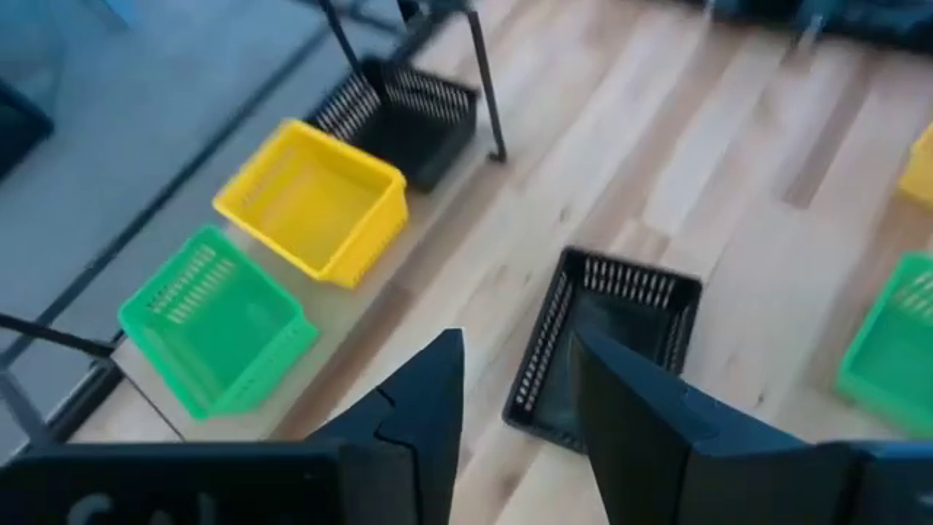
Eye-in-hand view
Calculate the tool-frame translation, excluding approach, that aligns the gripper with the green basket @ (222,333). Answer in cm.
The in-plane displacement from the gripper axis to the green basket @ (222,333) amounts to 24.8 centimeters to the left and 15.6 centimeters down.
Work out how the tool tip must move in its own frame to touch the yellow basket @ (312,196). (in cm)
Using the gripper's own axes, the move from the fingertips to the yellow basket @ (312,196) is 17.3 centimeters to the left, 4.1 centimeters down and 38.0 centimeters forward.
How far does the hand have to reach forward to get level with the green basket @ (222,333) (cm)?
The remaining forward travel before the fingers are even with the green basket @ (222,333) is 30.1 centimeters.
